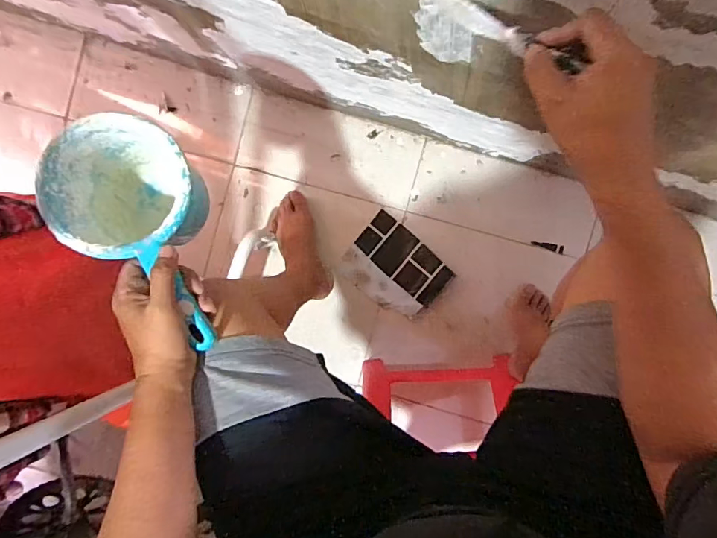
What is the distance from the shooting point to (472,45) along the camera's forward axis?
52.8cm

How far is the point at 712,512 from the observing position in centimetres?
28.0

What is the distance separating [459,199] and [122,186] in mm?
634

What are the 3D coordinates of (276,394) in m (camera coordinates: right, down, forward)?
(-0.084, 0.131, 0.480)

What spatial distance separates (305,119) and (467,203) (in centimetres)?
40.5

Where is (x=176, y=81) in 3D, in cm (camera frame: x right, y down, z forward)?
(-40.2, -42.0, 104.7)

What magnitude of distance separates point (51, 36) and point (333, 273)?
84.8cm

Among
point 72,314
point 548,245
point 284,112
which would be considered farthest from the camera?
point 284,112

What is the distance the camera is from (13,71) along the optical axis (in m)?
1.115

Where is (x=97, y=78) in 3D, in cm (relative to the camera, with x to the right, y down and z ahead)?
(-59.6, -43.9, 109.4)

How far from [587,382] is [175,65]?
1.052 m

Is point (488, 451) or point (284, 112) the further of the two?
point (284, 112)

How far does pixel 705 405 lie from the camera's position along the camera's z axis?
301 mm

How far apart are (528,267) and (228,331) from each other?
2.159 feet

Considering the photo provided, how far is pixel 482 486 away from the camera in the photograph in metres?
0.443

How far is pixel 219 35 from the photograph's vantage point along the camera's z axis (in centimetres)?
81.4

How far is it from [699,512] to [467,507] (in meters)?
0.204

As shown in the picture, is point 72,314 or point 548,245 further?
point 548,245

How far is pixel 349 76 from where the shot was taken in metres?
0.774

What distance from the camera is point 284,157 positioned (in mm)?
1021

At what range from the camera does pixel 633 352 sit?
34.6cm

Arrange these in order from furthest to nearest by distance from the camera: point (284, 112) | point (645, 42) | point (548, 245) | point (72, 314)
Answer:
point (284, 112) > point (548, 245) > point (72, 314) > point (645, 42)
